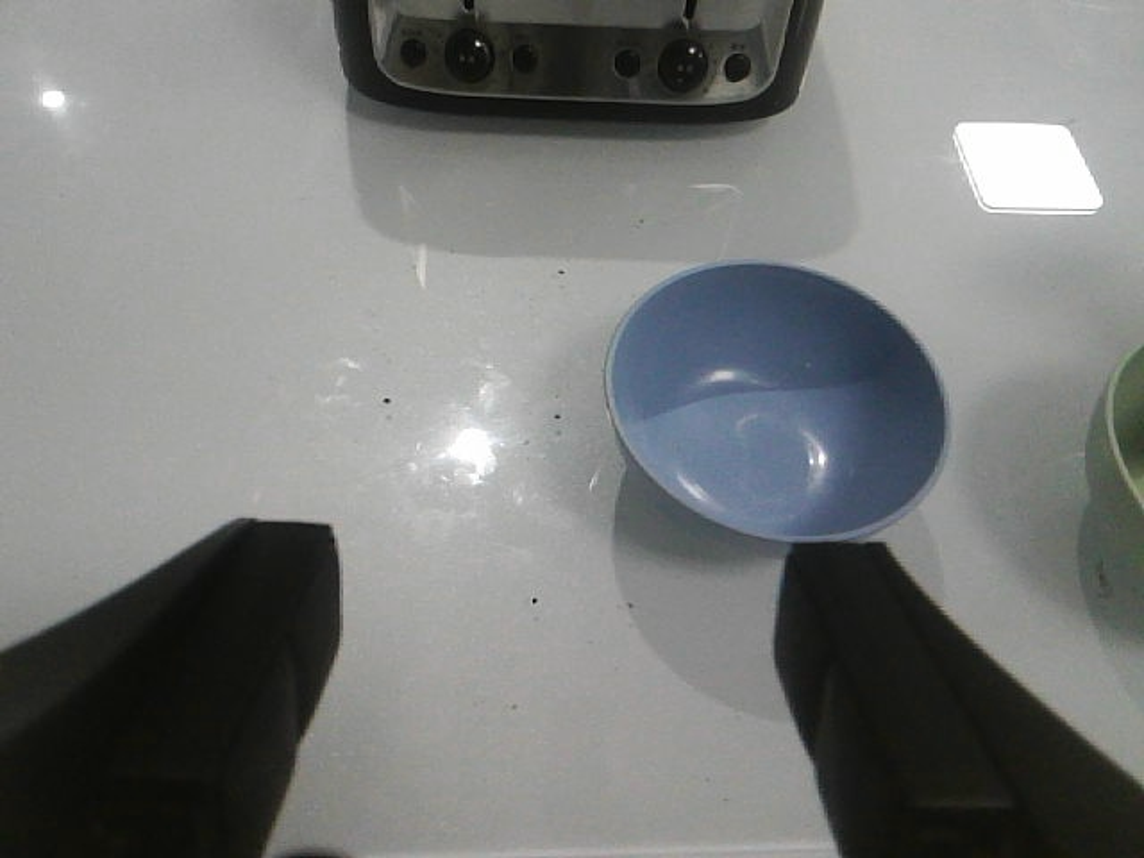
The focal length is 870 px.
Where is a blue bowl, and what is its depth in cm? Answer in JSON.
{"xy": [773, 397], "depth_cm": 40.3}
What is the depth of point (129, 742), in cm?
7.5
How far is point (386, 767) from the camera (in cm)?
31.0
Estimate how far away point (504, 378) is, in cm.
41.0
